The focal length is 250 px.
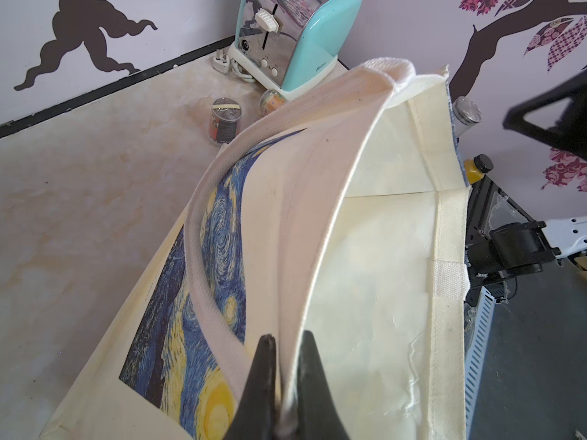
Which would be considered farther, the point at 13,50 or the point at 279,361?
the point at 13,50

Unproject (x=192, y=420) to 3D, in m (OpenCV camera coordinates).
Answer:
(-0.069, 0.127, 0.167)

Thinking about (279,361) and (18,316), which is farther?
(18,316)

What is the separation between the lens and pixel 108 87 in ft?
1.407

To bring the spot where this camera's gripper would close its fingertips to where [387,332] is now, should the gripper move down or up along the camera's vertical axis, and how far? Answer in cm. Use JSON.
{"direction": "down", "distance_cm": 6.1}

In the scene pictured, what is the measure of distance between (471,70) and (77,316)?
904 millimetres

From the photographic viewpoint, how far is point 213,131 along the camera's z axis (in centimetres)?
43.9

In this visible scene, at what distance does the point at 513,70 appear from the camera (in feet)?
1.898

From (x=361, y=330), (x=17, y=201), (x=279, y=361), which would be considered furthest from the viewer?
(x=17, y=201)

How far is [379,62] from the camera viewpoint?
0.113 m

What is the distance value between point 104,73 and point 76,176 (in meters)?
0.207

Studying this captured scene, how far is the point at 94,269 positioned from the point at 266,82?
458 mm

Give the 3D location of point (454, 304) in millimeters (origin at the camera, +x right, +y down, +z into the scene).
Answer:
(159, 78, 256)

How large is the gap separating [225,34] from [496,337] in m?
0.889

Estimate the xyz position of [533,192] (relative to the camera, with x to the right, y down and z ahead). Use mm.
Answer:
(653, -72, 703)

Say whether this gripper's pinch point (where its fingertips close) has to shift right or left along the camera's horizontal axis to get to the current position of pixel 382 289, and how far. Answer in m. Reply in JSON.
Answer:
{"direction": "right", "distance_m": 0.099}

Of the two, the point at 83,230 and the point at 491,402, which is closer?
the point at 83,230

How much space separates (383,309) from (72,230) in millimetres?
413

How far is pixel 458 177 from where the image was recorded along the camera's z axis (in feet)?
0.848

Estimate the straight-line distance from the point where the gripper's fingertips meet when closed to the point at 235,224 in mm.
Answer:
75

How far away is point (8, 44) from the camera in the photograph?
30.6 centimetres

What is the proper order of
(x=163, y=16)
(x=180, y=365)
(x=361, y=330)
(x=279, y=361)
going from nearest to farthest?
(x=279, y=361) → (x=180, y=365) → (x=361, y=330) → (x=163, y=16)

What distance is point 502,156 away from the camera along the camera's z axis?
69.3 centimetres

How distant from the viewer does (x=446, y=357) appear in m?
0.252

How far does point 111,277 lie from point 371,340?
337 millimetres

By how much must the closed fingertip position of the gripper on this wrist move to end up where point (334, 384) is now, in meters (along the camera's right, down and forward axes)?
(0.044, 0.103, 0.150)

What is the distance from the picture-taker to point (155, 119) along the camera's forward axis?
0.431 meters
